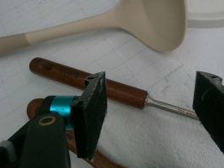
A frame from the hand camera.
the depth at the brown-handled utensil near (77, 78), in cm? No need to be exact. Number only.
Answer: 18
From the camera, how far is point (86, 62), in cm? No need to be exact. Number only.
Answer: 20
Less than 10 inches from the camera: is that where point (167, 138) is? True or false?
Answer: True.
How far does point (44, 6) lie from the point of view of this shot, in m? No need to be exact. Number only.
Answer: 0.25
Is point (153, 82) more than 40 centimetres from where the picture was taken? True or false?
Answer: False.
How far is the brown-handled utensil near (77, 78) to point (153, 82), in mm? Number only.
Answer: 73
